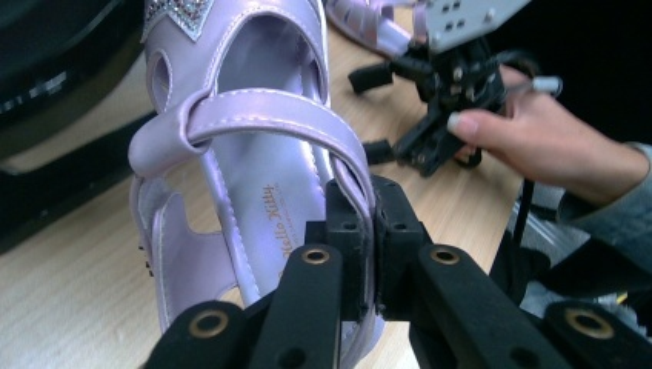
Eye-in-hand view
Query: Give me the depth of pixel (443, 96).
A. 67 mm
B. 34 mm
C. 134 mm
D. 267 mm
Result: D.
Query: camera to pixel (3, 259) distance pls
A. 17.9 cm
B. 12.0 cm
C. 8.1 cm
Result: A.
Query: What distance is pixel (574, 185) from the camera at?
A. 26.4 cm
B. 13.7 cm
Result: A.
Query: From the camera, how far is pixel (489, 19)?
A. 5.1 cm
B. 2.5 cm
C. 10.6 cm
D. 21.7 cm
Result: D.
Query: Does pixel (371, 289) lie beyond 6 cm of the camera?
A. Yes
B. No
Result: A.
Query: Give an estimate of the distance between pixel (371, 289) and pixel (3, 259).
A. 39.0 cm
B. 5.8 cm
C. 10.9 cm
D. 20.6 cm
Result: D.
